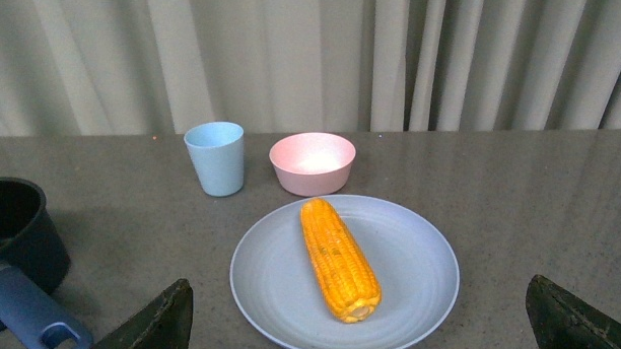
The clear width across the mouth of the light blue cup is 7 cm.
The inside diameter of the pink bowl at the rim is 11 cm.
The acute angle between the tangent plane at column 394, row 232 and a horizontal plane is 34 deg.
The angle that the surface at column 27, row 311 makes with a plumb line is 88 deg.
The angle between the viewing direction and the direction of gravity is 60 deg.
